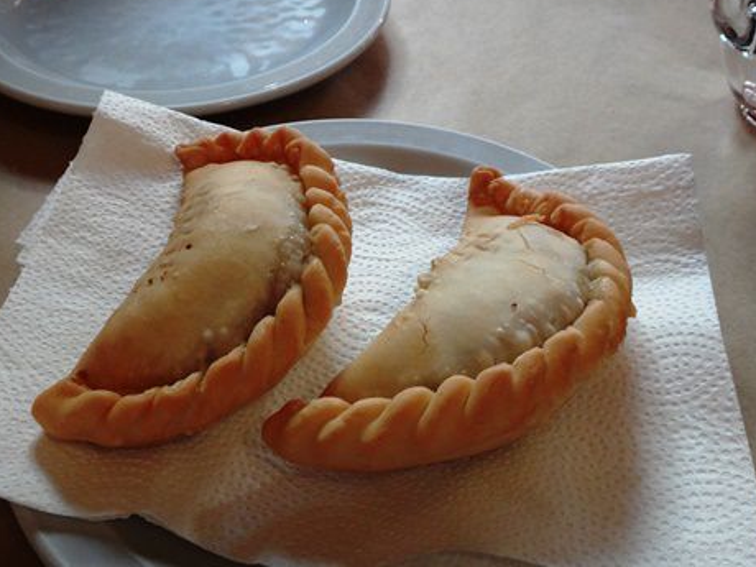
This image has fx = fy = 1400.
<question>Guess how far the baked empanada located at (474, 339) is from the lens.</question>
<answer>about 454 mm</answer>
